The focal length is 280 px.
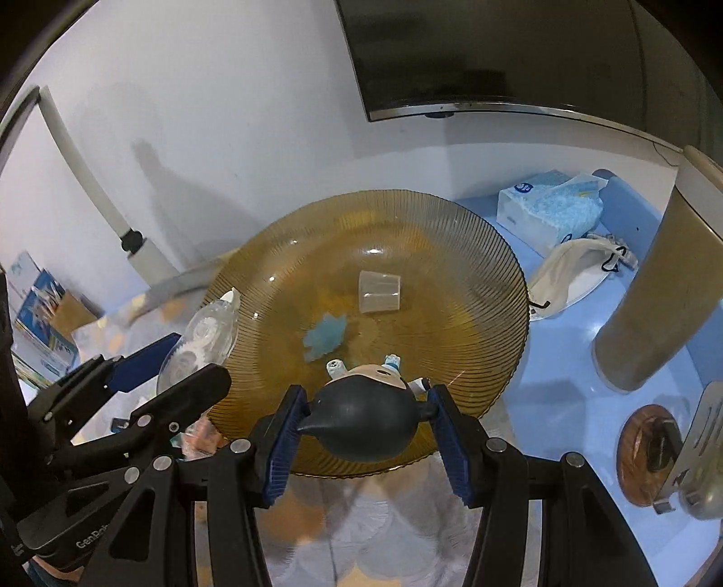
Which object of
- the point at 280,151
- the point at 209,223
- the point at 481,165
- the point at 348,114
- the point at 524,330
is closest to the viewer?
the point at 524,330

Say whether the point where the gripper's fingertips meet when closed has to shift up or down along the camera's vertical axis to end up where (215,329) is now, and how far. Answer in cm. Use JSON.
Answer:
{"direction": "up", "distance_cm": 3.1}

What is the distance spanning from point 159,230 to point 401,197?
371mm

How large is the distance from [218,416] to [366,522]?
12.9 cm

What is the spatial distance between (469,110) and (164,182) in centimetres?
38.6

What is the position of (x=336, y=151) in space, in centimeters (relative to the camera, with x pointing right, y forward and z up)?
(-3.3, 30.0, 20.7)

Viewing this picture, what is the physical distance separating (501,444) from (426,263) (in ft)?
0.69

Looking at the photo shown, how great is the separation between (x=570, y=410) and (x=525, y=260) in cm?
17.3

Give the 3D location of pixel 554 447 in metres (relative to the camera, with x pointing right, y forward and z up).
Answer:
(0.147, 0.161, -0.099)

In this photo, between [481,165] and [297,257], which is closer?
[297,257]

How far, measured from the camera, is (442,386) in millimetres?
109

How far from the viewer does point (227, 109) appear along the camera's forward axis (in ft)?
0.76

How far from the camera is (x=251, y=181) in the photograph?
31.6cm

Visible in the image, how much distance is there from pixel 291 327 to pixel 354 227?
4.70 inches

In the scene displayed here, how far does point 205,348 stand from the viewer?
132mm

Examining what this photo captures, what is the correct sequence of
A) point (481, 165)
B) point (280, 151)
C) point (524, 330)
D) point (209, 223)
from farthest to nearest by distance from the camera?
point (209, 223)
point (481, 165)
point (280, 151)
point (524, 330)

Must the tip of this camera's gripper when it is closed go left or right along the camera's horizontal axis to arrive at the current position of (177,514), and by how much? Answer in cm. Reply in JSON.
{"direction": "left", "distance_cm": 5.0}

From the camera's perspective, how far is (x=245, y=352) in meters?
0.24

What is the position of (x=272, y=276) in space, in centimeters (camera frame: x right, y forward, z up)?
(-9.6, 28.0, 4.4)

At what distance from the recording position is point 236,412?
0.592 ft

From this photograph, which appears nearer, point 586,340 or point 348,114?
point 586,340

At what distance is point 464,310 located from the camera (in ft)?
0.79

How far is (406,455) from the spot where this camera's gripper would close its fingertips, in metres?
0.04

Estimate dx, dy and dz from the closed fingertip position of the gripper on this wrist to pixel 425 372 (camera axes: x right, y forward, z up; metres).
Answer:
(0.049, 0.094, -0.008)

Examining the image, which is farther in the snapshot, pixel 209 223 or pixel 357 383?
pixel 209 223

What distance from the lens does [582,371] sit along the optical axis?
189mm

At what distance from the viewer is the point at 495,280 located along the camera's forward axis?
206 mm
